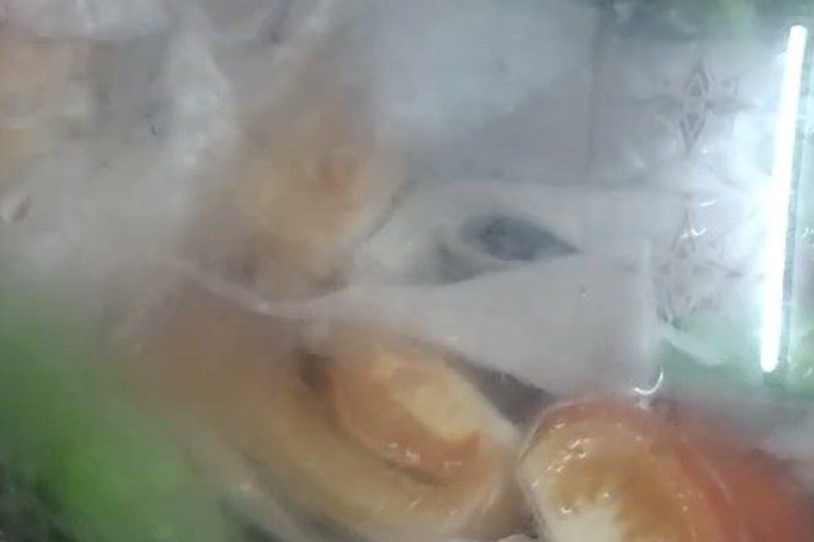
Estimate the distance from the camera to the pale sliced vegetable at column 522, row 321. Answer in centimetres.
37 centimetres.
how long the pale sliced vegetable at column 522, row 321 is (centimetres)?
6 centimetres.
